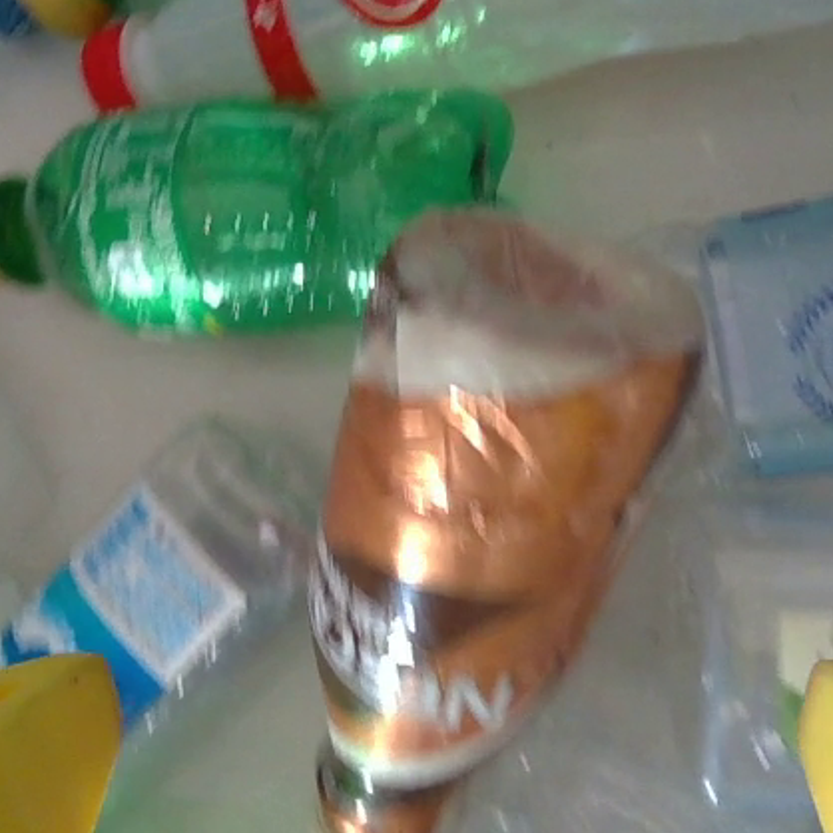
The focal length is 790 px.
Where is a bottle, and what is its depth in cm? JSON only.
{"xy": [222, 218], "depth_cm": 17.5}
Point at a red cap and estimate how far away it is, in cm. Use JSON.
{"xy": [102, 50], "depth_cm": 21.8}
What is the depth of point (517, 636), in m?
0.13
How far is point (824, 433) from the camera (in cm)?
14.7
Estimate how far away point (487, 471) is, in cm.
11.3
